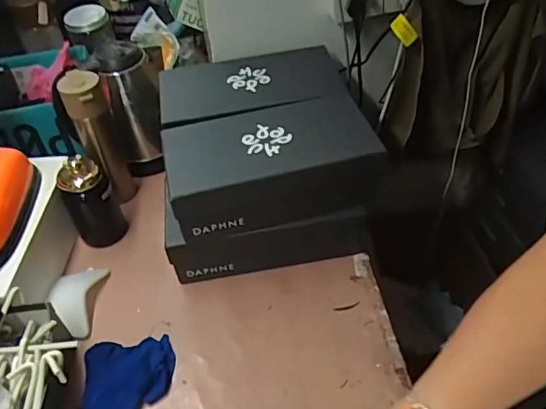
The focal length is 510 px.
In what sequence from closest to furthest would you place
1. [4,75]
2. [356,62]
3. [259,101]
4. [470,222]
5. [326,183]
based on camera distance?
[326,183] < [259,101] < [356,62] < [4,75] < [470,222]

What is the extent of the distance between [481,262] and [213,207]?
0.839 metres

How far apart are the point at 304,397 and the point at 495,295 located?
1.118ft

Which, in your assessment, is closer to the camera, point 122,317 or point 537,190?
point 122,317

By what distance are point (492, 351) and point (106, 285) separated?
1.960 ft

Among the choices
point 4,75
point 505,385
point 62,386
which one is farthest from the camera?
point 4,75

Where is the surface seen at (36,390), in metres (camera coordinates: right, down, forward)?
(-0.269, 0.212, 0.567)

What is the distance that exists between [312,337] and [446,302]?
72.1 centimetres

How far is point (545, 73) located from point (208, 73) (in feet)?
2.195

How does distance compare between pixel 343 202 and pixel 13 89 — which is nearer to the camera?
pixel 343 202

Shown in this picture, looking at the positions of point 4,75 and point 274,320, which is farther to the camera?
point 4,75

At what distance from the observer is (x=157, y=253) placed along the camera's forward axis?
85.0 centimetres

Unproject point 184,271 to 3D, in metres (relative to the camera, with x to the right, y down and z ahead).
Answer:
(-0.133, 0.102, 0.761)

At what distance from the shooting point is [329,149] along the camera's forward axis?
0.696m

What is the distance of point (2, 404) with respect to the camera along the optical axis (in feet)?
1.793

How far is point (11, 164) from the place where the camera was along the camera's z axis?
76.5 cm

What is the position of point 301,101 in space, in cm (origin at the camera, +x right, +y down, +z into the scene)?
(4.4, -16.0, 80.0)

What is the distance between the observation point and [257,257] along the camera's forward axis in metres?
0.779

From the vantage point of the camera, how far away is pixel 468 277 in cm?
127.6

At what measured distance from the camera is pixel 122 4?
3.806 feet

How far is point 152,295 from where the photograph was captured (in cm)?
78.0

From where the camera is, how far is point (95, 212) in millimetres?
809

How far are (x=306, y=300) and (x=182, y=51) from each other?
25.70 inches
